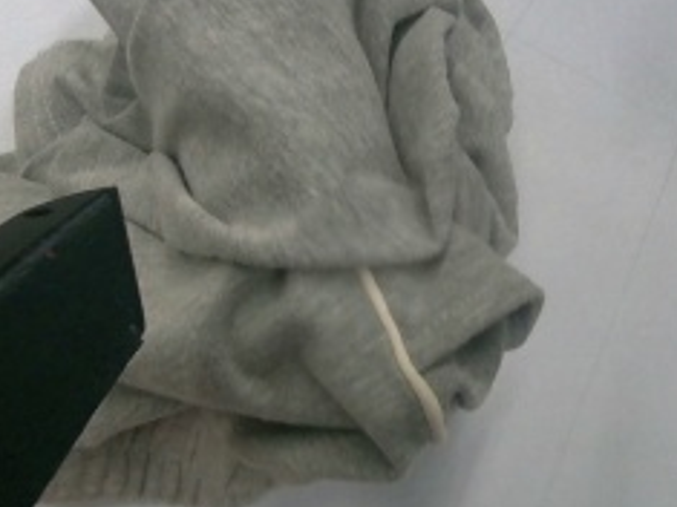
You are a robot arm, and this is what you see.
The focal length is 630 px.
Please report the distance between the lens and the grey garment at (283, 197). [millimetres] Return JSON. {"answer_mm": 126}
How far away does the point at (125, 30) sit from the point where this was shot? [millimetres] Return JSON. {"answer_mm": 163}
How far is the point at (125, 30) located from the point at (266, 61)? [millimetres] Return JSON. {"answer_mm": 51}
Camera distance of the point at (266, 61)? [millimetres] Return JSON. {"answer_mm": 133}
What's the depth to the point at (79, 499)? [millimetres] Return JSON. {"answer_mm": 186}
The point at (177, 505) is how far from the camera? [millimetres] Return JSON. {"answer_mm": 187}
Say the depth of the point at (122, 116). [millimetres] Return JSON. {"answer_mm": 185}
